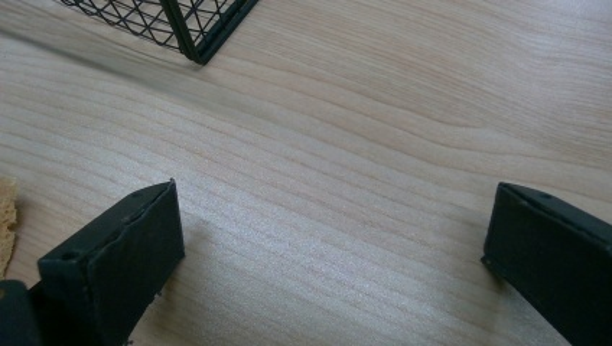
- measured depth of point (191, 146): 0.11 m
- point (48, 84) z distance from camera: 0.13 m
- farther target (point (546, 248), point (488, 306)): Point (488, 306)
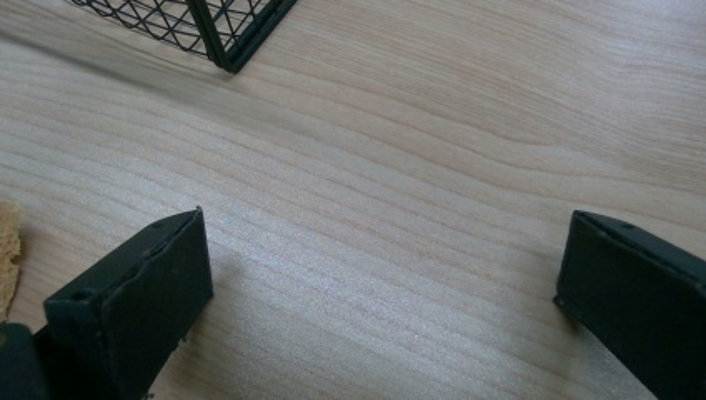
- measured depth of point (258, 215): 0.11 m
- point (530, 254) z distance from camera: 0.10 m
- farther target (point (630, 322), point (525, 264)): Point (525, 264)
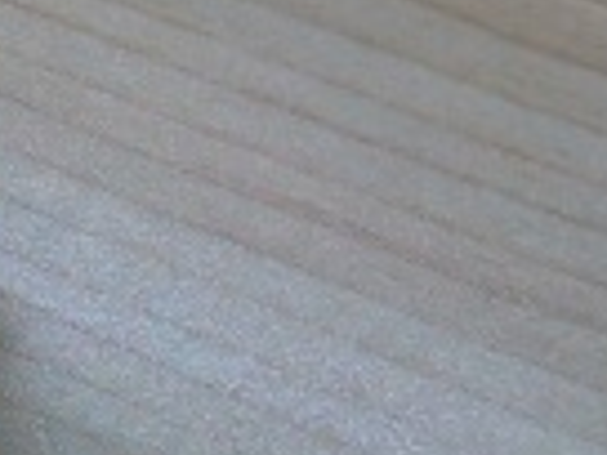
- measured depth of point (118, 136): 0.11 m
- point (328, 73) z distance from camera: 0.11 m
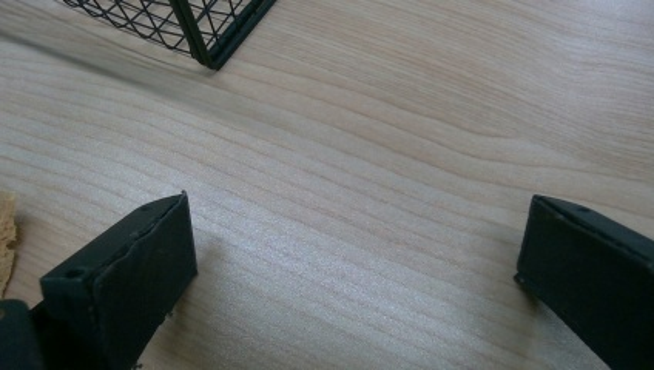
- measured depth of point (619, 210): 0.10 m
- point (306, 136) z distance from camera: 0.12 m
